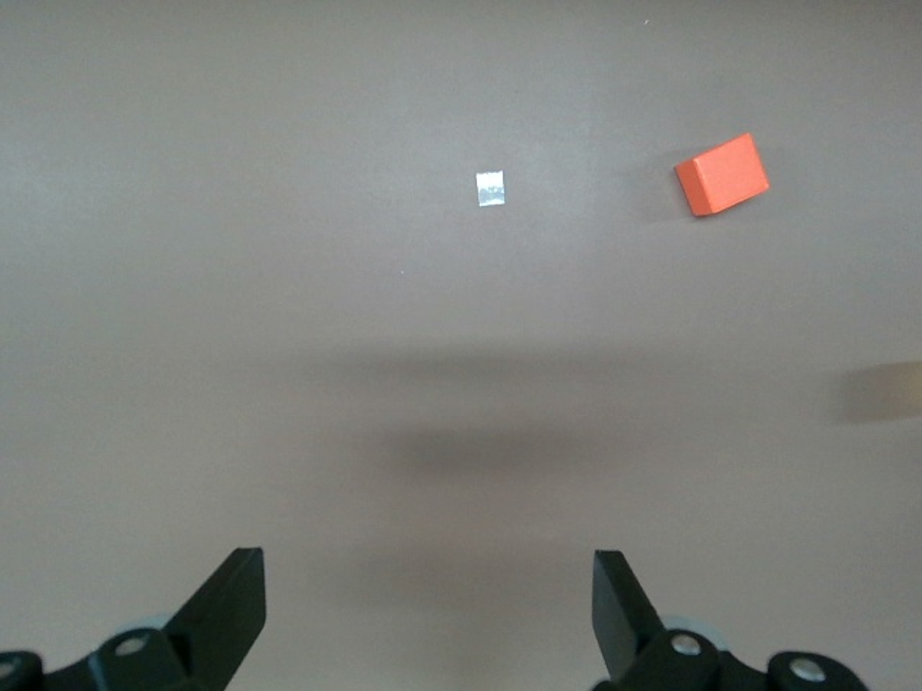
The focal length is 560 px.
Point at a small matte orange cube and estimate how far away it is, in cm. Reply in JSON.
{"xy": [725, 176], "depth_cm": 45.6}
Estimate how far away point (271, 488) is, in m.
0.58
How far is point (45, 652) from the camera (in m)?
0.63
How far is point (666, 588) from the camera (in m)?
0.57
